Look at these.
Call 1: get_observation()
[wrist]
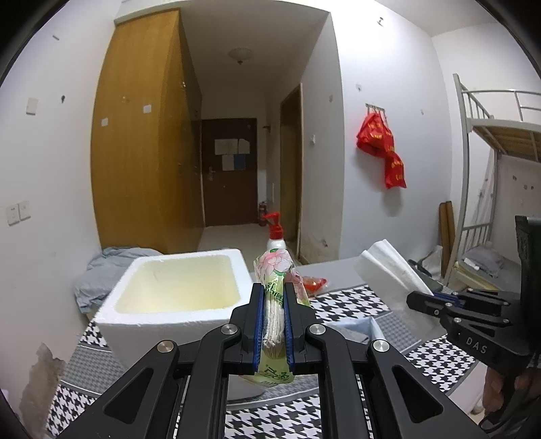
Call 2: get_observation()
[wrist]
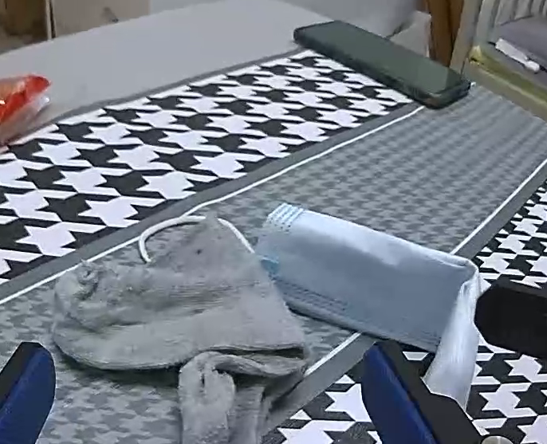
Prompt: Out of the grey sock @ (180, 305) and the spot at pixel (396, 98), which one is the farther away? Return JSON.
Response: {"estimate": "spot at pixel (396, 98)"}

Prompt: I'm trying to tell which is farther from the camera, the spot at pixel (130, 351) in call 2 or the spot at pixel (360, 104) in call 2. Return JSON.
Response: {"estimate": "spot at pixel (360, 104) in call 2"}

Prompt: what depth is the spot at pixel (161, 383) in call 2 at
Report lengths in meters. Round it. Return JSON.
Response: {"estimate_m": 0.2}

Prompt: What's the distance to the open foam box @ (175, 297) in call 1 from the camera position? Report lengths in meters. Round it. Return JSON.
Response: {"estimate_m": 0.3}

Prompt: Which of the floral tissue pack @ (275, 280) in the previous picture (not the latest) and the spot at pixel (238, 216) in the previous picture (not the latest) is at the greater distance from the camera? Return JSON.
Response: {"estimate": "spot at pixel (238, 216) in the previous picture (not the latest)"}

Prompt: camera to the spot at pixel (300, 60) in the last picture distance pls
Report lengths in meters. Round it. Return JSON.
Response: {"estimate_m": 0.4}

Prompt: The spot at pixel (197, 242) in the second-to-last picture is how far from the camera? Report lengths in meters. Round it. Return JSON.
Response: {"estimate_m": 2.8}

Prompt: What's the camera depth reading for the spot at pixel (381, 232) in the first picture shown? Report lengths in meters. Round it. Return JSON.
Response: {"estimate_m": 1.6}

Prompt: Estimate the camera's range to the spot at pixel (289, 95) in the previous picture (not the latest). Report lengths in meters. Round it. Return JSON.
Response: {"estimate_m": 2.1}

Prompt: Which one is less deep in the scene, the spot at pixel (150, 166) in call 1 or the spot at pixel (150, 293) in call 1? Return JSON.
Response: {"estimate": "spot at pixel (150, 293) in call 1"}

